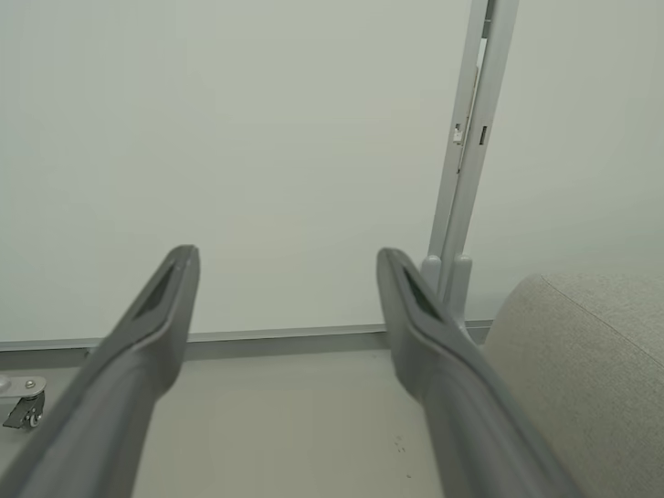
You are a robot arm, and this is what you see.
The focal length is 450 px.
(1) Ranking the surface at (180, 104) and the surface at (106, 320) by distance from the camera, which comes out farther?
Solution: The surface at (106, 320).
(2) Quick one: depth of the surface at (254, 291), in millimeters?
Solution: 865 millimetres.
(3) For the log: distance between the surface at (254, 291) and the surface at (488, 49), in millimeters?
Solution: 601 millimetres.
